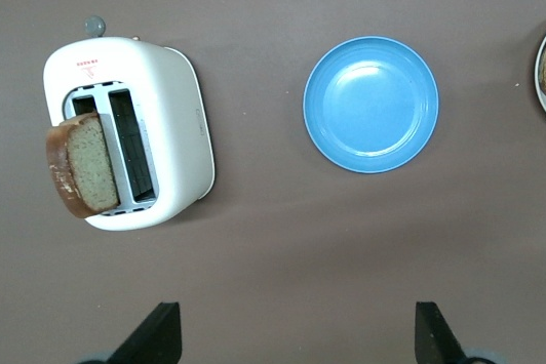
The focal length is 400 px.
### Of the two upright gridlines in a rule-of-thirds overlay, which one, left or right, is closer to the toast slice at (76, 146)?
Left

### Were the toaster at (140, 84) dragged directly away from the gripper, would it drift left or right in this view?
Left

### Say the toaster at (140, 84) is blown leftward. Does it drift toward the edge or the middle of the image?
The edge

